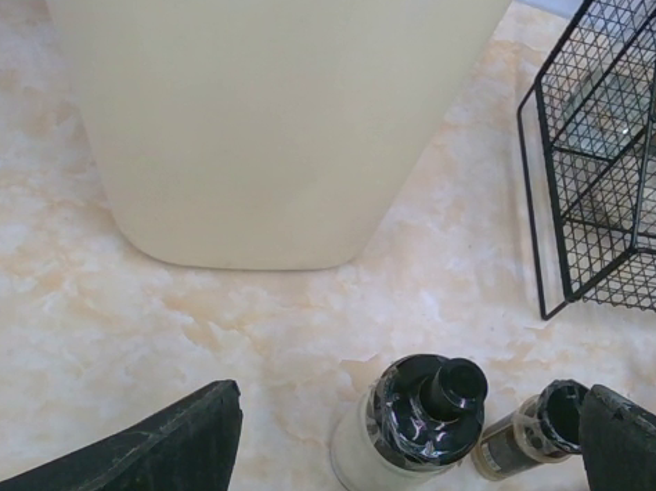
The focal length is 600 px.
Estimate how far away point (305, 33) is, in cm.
22.4
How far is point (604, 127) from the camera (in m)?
0.480
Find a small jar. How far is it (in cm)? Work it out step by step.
Location: (530, 440)
Edges: (517, 408), (555, 462)
Size in pixels = sqrt((555 - 517)^2 + (462 - 408)^2) = 66 px
True size ≈ 3.7 cm
Distance = focal length * true size / size in pixels = 600 * 3.7 / 66 = 33.6 cm
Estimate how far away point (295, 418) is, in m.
0.386
